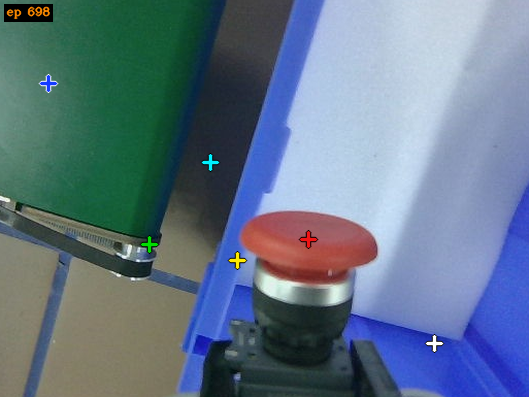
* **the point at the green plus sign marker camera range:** 0.287 metres.
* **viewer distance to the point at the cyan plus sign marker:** 0.347 metres.
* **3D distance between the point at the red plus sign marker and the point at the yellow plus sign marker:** 0.089 metres.
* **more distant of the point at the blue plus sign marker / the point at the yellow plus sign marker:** The point at the blue plus sign marker.
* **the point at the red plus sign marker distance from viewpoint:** 0.138 metres.
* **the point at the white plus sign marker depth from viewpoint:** 0.341 metres.
